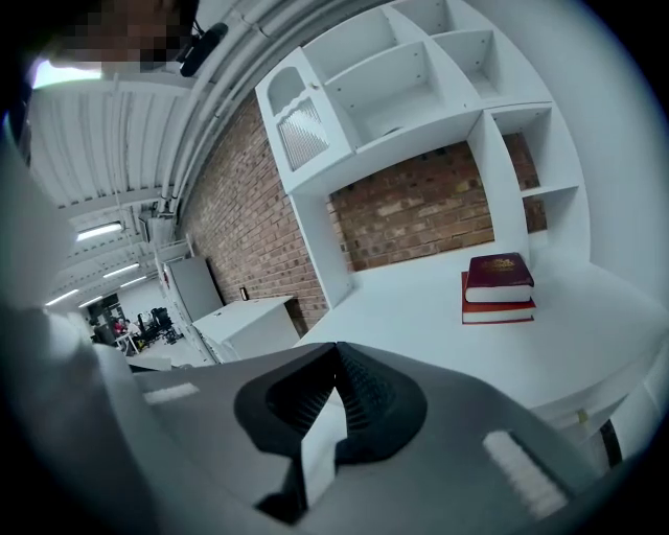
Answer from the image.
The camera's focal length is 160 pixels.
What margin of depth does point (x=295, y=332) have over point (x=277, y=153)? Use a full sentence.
In this image, point (x=295, y=332) is behind point (x=277, y=153) by roughly 59.4 centimeters.
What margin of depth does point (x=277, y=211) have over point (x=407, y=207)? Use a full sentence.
In this image, point (x=277, y=211) is behind point (x=407, y=207) by roughly 36.4 centimeters.
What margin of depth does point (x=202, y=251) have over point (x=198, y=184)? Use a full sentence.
In this image, point (x=202, y=251) is behind point (x=198, y=184) by roughly 41.4 centimeters.
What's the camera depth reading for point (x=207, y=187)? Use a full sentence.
Seen from the camera, point (x=207, y=187) lies at a depth of 144.4 centimeters.
